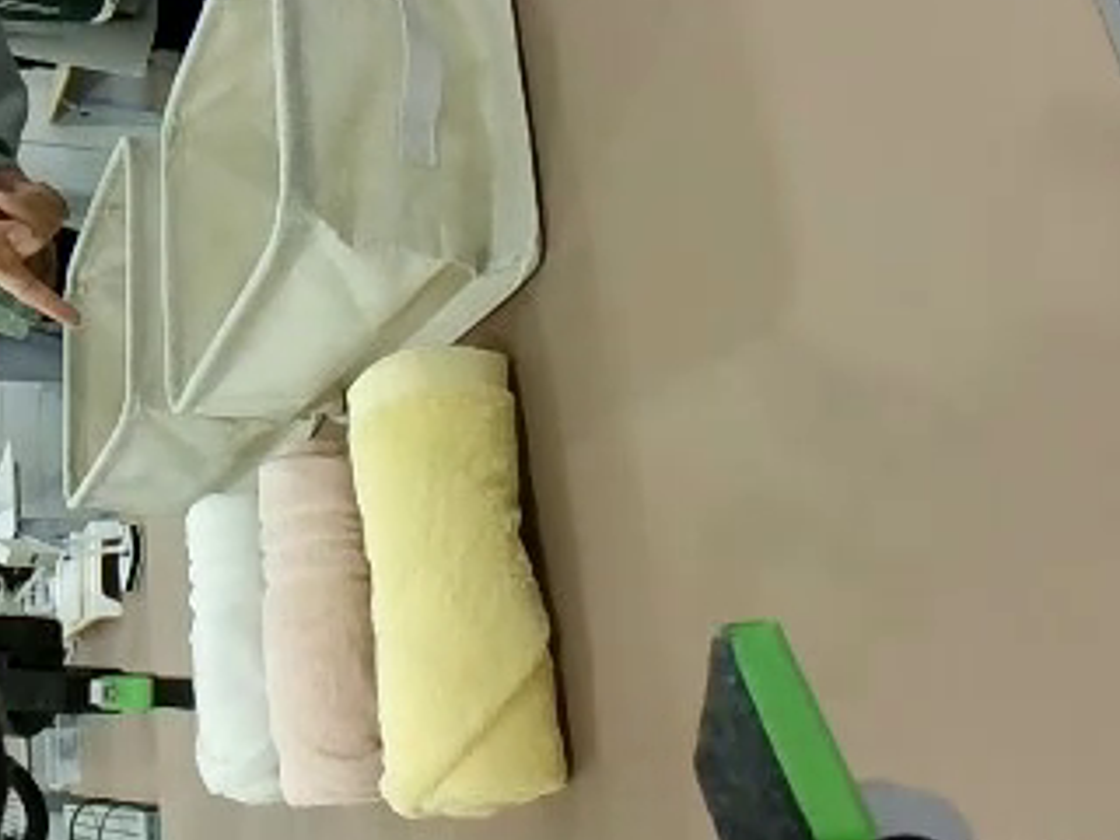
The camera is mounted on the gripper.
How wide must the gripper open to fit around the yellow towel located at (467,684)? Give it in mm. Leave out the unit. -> 76
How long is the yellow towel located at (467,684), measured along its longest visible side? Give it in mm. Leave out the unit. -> 209
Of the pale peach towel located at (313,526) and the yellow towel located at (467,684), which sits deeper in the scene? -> pale peach towel
